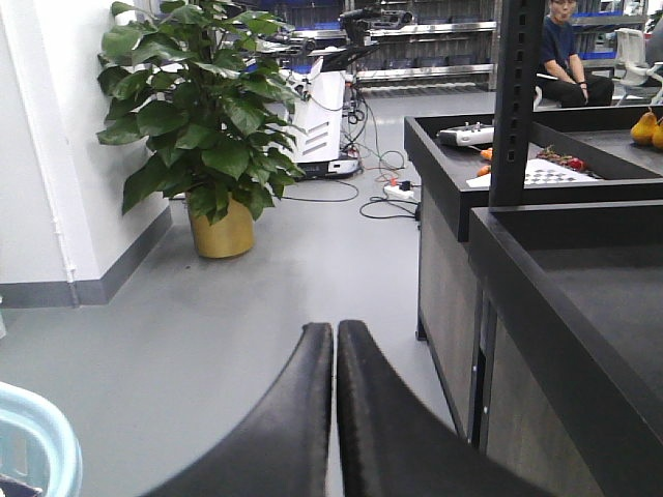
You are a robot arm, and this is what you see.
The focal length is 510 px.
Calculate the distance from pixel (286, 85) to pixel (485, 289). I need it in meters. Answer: The Euclidean distance from pixel (286, 85) to pixel (485, 289) measures 1.7 m.
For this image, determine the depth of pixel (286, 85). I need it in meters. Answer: The range from the camera to pixel (286, 85) is 2.3 m.
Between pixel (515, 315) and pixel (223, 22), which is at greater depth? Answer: Of pixel (515, 315) and pixel (223, 22), the more remote from the camera is pixel (223, 22).
